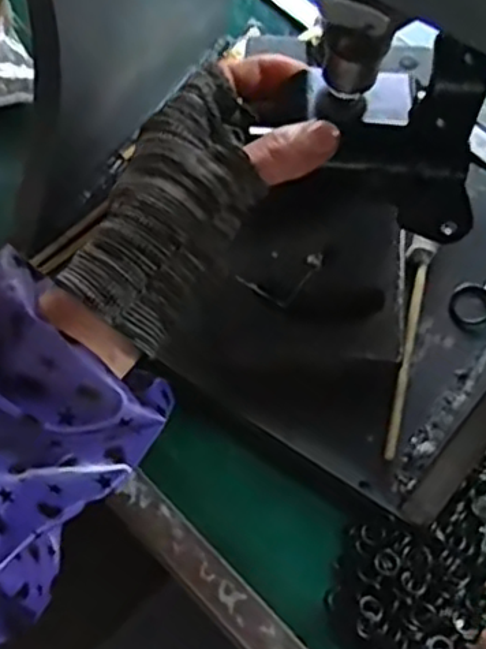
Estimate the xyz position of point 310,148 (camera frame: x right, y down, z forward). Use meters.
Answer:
(0.025, -0.066, 0.301)

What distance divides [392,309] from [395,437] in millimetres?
63

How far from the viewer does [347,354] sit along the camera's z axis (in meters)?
0.388

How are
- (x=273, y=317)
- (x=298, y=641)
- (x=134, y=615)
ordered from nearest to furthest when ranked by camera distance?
(x=298, y=641), (x=273, y=317), (x=134, y=615)

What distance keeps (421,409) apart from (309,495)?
70 mm

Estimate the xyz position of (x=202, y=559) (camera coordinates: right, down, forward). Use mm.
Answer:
(-19, 112, 366)

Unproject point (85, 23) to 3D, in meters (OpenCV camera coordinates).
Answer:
(-0.071, -0.134, 0.357)

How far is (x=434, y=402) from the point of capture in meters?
0.396

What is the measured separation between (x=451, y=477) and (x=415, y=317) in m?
0.089

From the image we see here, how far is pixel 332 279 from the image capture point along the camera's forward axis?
39.6 centimetres

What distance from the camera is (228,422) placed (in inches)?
15.48

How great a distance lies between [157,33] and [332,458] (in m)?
0.241

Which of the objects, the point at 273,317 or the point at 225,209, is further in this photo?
the point at 273,317

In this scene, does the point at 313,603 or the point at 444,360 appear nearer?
the point at 313,603

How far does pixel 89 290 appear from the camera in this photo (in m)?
0.284

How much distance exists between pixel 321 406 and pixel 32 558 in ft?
0.526

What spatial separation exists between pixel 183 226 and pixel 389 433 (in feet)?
0.529

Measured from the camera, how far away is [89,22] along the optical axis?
14.15 inches

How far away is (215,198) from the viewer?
0.940 ft

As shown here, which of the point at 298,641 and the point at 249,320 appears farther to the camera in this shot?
the point at 249,320

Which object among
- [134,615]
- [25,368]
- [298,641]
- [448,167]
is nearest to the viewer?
[25,368]

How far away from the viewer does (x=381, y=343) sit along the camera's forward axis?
388 millimetres

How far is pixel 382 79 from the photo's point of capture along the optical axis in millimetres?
326
